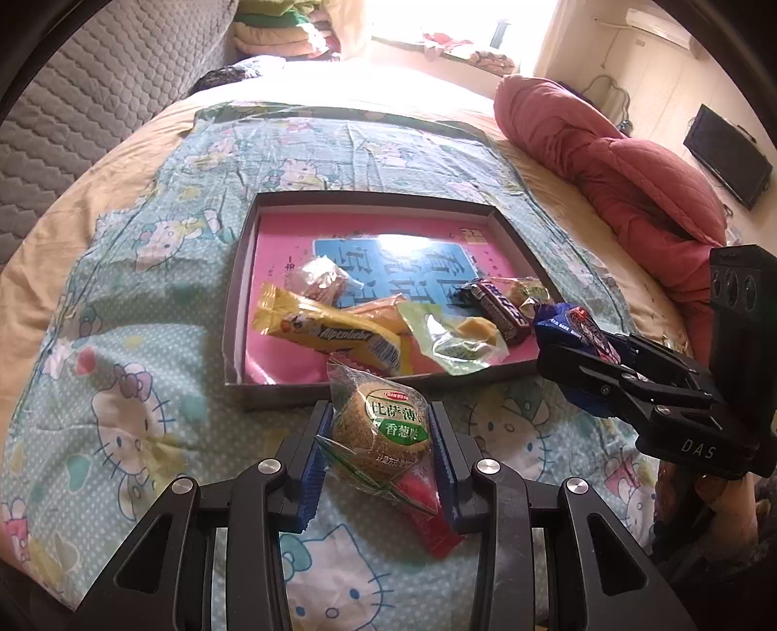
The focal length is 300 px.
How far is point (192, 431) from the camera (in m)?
0.15
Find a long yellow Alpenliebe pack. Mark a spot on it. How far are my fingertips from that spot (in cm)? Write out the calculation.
Where the fingertips would meet: at (382, 411), depth: about 13.1 cm
Long yellow Alpenliebe pack: at (330, 335), depth: about 18.3 cm
Ahead = object depth - fingertip depth = 18.3 - 13.1 = 5.2 cm
Right of the fingertips: about -3.2 cm
Down from the fingertips: about -3.3 cm
Total distance = sqrt(ahead^2 + right^2 + down^2) = sqrt(5.2^2 + (-3.2)^2 + (-3.3)^2) = 6.9 cm
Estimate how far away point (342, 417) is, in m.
0.10
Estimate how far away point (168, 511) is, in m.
0.05
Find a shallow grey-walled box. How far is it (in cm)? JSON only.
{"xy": [238, 291], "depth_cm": 21.3}
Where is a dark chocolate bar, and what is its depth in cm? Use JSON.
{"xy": [496, 306], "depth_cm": 25.5}
